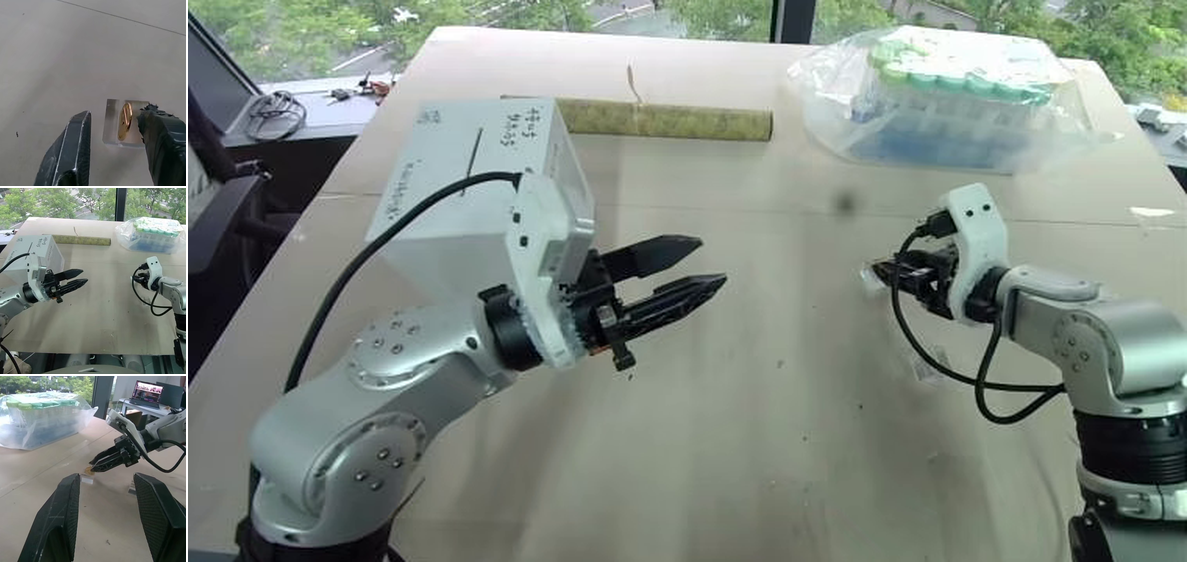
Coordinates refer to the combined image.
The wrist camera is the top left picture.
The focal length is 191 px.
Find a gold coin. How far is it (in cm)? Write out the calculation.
Position in the image: (125, 120)
Opposite edges: (121, 140), (128, 102)
Apparent size = sqrt((128 - 121)^2 + (140 - 102)^2) = 39 px
Actual size ≈ 2.3 cm
Depth = focal length * actual size / apparent size = 191 * 2.3 / 39 = 11.3 cm
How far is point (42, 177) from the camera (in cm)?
6.0
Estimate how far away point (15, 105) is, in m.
0.152
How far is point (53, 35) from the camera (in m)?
0.182
